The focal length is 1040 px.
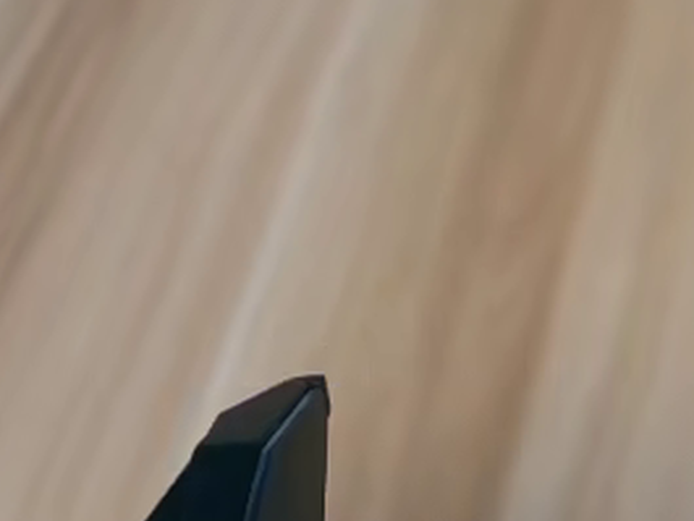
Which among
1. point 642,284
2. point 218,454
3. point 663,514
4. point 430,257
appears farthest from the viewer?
point 430,257

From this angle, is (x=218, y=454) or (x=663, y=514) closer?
(x=218, y=454)

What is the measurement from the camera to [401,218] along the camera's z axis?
28.9cm

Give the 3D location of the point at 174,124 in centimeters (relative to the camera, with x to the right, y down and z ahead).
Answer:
(-5.3, -4.2, 34.3)

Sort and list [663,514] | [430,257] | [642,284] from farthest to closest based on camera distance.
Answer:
[430,257] > [642,284] > [663,514]

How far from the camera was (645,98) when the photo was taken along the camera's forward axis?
27.7cm

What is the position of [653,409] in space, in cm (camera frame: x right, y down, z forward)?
(7.2, 3.5, 23.4)

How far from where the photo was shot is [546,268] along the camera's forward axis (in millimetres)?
264

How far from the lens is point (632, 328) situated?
0.246 metres

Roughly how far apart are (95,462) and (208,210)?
0.080 m

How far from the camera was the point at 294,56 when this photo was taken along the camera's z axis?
33.6 centimetres

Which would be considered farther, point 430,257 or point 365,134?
point 365,134

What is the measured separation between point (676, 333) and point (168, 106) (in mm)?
184

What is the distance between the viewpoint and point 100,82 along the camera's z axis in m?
0.366

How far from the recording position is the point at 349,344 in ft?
0.906

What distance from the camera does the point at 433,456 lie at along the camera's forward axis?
25.0cm

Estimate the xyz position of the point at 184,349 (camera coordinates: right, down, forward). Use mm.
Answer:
(-44, 25, 297)

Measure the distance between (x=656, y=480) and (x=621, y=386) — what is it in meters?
0.025

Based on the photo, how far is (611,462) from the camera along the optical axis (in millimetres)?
232

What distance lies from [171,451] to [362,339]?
0.195ft

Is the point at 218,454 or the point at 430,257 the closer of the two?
the point at 218,454

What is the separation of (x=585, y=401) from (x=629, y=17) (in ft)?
0.385

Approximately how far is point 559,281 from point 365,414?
6.0cm
